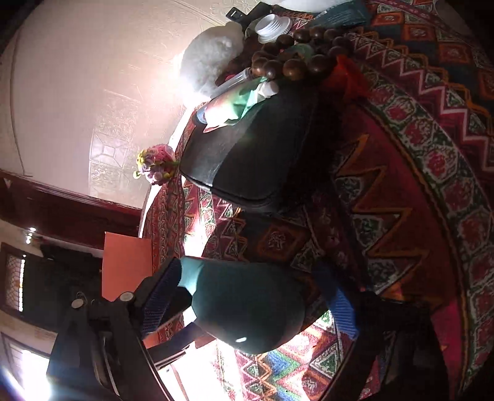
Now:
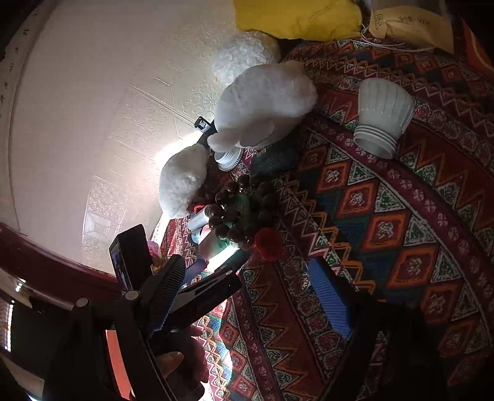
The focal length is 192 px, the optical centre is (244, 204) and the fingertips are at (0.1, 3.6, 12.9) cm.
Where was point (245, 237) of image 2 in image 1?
[309, 68]
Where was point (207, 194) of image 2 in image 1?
[244, 63]
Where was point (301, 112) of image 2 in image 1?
out of view
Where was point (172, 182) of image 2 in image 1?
[200, 50]
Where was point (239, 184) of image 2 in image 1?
[295, 36]
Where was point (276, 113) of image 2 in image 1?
out of view
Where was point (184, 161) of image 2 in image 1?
[216, 31]
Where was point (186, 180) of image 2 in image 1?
[218, 46]
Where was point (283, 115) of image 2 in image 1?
out of view
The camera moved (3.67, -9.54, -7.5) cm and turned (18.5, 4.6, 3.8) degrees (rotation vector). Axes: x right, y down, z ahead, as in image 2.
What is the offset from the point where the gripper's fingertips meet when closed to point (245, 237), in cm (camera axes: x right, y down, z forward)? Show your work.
In image 1: (309, 68)
Lens distortion: too large to triangulate
Depth by eye ≈ 21.2 cm
Right of the camera = (x - centre x) · depth / focal length = (245 - 244) · 21.2 / 192 = 0.1 cm
Down from the camera = (y - centre y) · depth / focal length = (237 - 204) · 21.2 / 192 = 3.6 cm
Offset = (right, down, depth) - fingertips = (0.1, 3.6, 21.2) - (0.1, 3.6, 12.9) = (0.0, 0.0, 8.3) cm
Would closing now pinch that exact spot? no
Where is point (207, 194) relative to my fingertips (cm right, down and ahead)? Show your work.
In image 1: (244, 63)
Lens distortion: too large to triangulate
Depth by eye ≈ 33.4 cm
Right of the camera ≈ -6.6 cm
Down from the camera ≈ -1.8 cm
Offset = (right, down, depth) - fingertips = (-6.6, -1.8, 33.4) - (0.1, 3.6, 12.9) = (-6.7, -5.4, 20.5) cm
Would closing now pinch that exact spot? no
